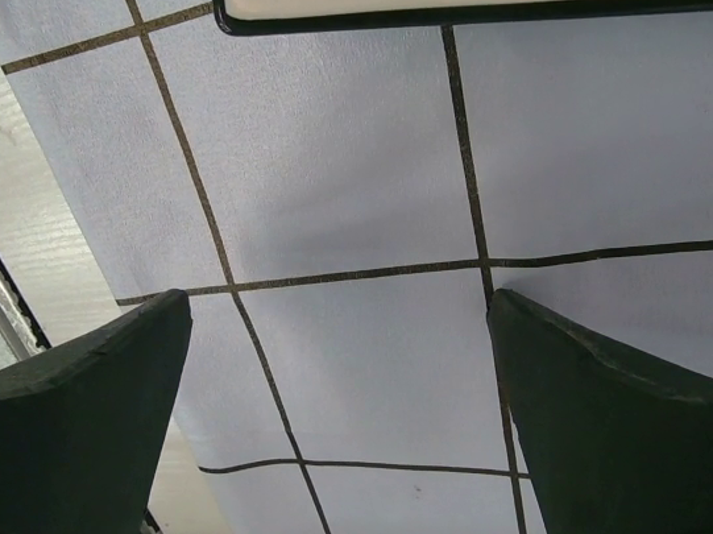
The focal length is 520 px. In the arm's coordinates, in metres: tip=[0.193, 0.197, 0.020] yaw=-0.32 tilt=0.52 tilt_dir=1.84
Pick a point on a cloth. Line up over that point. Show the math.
Cloth: pixel (609, 176)
Going straight down, the gripper lands at: (353, 277)
Offset right in the image: about 0.066 m
Offset up in the image: about 0.041 m
Image right, in the arm's axes = (cos(yaw), sin(yaw)) = (cos(-0.32), sin(-0.32)) = (0.949, -0.315)
Image up, in the arm's axes = (-sin(yaw), cos(yaw)) = (0.315, 0.949)
Move = offset right * image right + offset up * image up = 0.066 * (0.949, -0.315) + 0.041 * (0.315, 0.949) = (0.076, 0.018) m
Goal = tip + move = (0.193, 0.197) + (0.076, 0.018) = (0.269, 0.215) m
Length of the move = sqrt(0.076^2 + 0.018^2) = 0.078 m
Already lined up (within 0.02 m)? 0.078 >= 0.02, so no
